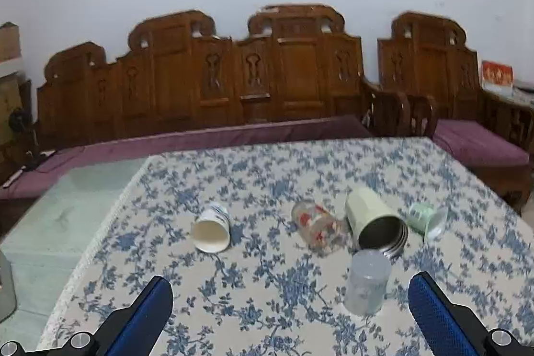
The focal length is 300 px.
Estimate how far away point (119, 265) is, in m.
0.475
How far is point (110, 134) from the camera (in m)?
1.492
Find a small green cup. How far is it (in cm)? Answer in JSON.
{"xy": [427, 220], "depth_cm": 49.5}
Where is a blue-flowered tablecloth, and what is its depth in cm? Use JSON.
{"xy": [244, 328], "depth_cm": 37.4}
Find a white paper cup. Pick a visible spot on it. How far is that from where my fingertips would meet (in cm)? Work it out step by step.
Where the fingertips would meet: at (291, 270), depth ≈ 13.1 cm
White paper cup: at (211, 228), depth ≈ 49.7 cm
Ahead = object depth − fingertip depth = 49.7 − 13.1 = 36.6 cm
Right of the fingertips ≈ -13.8 cm
Down from the fingertips ≈ 2.5 cm
Distance = √(ahead² + right² + down²) = √(36.6² + (-13.8)² + 2.5²) = 39.2 cm
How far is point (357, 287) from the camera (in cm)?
36.3
